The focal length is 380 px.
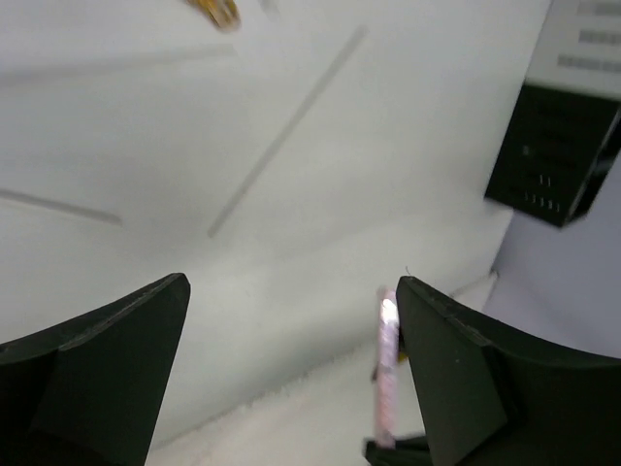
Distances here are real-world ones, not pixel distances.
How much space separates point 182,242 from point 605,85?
22.37 inches

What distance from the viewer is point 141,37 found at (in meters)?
0.239

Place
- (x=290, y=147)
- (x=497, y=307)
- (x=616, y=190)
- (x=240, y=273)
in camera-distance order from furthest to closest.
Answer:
(x=497, y=307), (x=616, y=190), (x=240, y=273), (x=290, y=147)

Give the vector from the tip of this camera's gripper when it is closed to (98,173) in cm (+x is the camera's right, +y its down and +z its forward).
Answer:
(-13.8, -6.2, 10.9)

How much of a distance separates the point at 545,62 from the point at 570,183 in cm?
18.0

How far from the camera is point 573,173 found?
54.1 cm

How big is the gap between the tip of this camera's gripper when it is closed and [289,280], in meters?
0.277

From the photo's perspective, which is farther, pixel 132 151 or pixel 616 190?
pixel 616 190

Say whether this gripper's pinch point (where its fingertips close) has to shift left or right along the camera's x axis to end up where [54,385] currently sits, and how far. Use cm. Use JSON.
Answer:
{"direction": "left", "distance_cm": 4.3}

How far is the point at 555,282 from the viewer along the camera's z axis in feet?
2.583

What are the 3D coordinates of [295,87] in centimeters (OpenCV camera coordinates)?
(-0.9, -12.9, 32.3)

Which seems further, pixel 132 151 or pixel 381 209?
pixel 381 209

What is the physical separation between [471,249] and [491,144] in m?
0.202

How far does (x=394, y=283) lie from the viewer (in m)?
0.569

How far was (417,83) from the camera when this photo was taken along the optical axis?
0.411 m

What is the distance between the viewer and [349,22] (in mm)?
327

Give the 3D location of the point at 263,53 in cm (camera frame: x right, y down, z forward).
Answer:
(-3.3, -14.4, 29.2)

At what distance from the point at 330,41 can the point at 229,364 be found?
34.4 centimetres

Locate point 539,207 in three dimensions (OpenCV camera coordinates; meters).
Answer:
(0.363, -0.050, 0.586)

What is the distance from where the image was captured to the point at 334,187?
1.326 ft

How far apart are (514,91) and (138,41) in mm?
514

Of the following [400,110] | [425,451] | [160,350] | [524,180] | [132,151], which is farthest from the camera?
[524,180]

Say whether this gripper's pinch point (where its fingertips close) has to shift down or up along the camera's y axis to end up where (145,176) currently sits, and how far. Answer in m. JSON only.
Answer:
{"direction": "up", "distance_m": 0.063}

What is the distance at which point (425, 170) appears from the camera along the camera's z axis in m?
0.490

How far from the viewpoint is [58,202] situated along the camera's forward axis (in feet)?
0.826

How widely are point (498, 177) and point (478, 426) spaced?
630 millimetres
